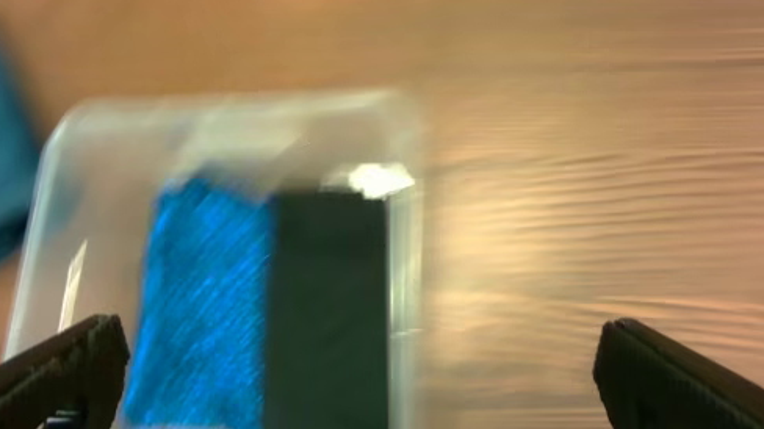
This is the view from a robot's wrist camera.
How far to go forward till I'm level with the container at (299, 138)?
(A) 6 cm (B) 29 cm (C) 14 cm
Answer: (B) 29 cm
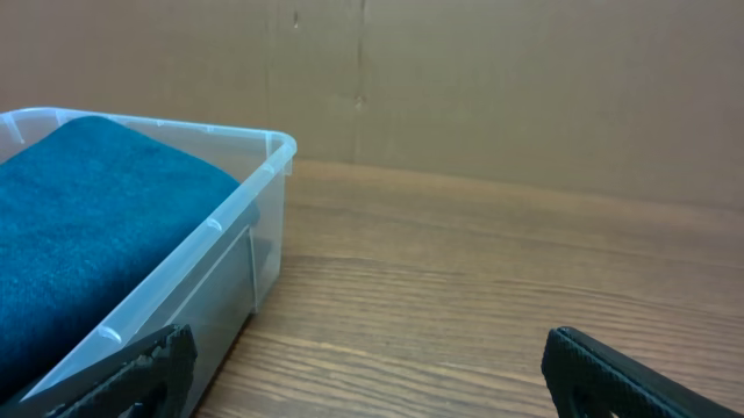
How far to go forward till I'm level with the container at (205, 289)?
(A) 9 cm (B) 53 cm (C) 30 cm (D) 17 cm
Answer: (A) 9 cm
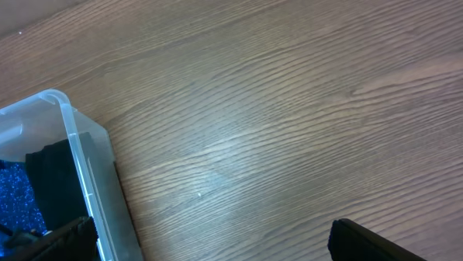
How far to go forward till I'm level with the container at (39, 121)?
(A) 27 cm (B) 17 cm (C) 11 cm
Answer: (A) 27 cm
